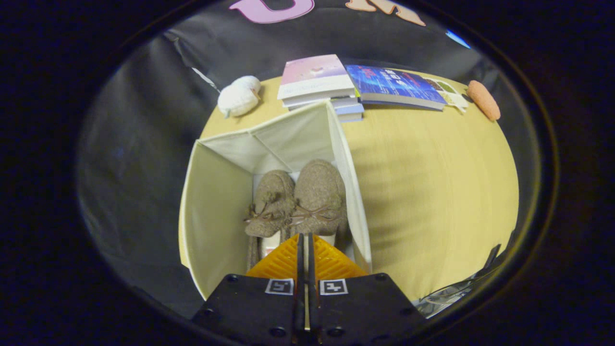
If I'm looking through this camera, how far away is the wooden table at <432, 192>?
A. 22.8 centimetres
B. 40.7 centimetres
A. 22.8 centimetres
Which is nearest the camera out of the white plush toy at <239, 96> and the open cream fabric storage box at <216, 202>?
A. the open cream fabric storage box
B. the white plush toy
A. the open cream fabric storage box
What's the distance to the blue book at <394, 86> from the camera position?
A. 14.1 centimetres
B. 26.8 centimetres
B. 26.8 centimetres
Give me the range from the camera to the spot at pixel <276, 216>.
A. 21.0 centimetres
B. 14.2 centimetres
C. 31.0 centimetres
A. 21.0 centimetres
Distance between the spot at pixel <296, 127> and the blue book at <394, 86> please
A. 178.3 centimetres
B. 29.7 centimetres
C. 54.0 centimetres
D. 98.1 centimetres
B. 29.7 centimetres
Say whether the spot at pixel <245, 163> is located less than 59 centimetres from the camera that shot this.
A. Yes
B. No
A. Yes
